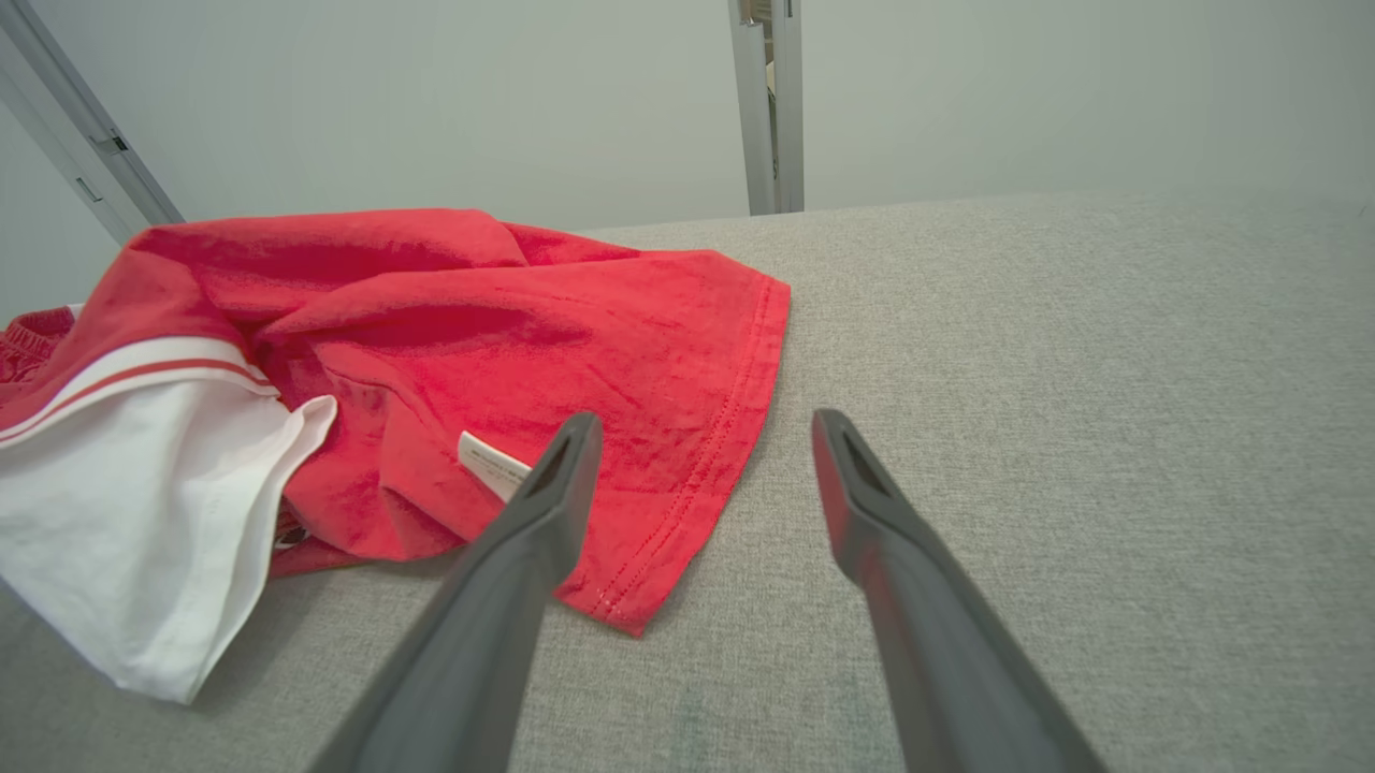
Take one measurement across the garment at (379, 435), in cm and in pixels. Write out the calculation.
Physical span: about 14.7 cm
Edges: (359, 560), (416, 210)
Span in the image = sqrt((416 - 359)^2 + (560 - 210)^2) = 355 px
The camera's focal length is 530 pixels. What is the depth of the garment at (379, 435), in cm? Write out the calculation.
Distance = focal length * physical span / span in the image = 530 * 14.7 / 355 = 21.9 cm
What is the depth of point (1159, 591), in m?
0.159
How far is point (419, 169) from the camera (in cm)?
75.4
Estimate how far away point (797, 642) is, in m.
0.167
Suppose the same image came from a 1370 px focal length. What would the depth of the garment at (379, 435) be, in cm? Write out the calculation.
Distance = focal length * physical span / span in the image = 1370 * 14.7 / 355 = 56.7 cm
